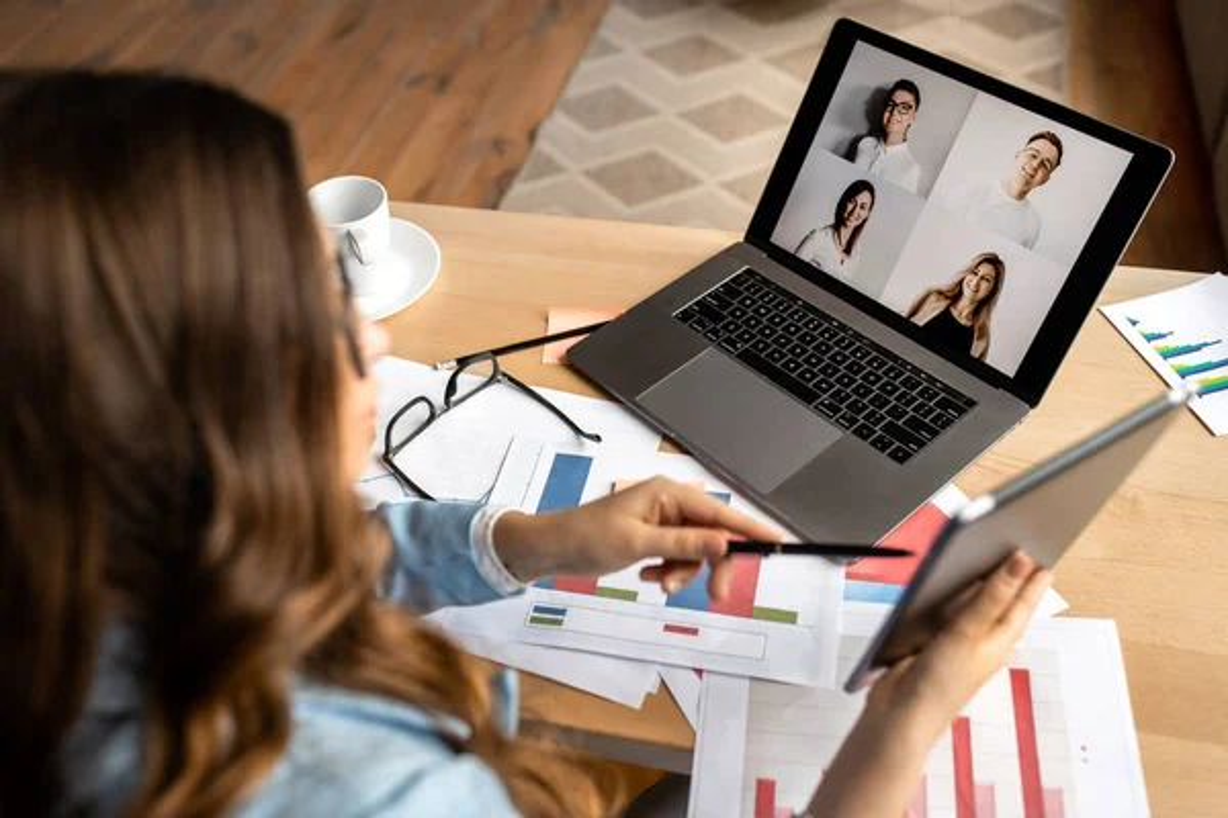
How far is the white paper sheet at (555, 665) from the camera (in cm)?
78.4
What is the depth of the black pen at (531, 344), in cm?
102.5
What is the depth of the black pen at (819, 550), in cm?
76.7
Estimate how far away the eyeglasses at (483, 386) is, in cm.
96.9
